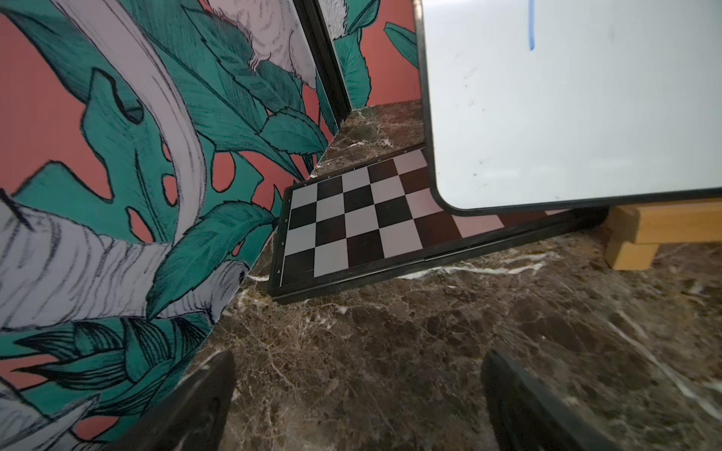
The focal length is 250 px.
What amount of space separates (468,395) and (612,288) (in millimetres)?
120

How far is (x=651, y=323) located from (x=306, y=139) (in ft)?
1.454

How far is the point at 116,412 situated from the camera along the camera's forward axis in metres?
0.230

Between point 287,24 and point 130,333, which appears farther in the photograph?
point 287,24

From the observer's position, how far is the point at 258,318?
244 mm

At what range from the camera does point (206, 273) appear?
0.300 metres

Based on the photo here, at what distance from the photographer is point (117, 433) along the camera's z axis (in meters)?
0.231

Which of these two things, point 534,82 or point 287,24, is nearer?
point 534,82

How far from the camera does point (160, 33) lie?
0.244 metres

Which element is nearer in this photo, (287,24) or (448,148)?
(448,148)

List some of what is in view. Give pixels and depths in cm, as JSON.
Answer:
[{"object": "chessboard", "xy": [351, 223], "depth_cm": 24.6}]

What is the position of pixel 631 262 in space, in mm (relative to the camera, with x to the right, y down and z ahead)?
(188, 28, 171)

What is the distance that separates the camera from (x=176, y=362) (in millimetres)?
275

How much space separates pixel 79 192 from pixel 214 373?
220 millimetres

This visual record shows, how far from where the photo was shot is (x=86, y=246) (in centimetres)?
20.6

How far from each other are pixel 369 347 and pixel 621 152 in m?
0.200

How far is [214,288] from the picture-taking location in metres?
0.310

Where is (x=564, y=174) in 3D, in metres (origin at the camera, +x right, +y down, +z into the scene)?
(0.132, -0.026, 0.159)
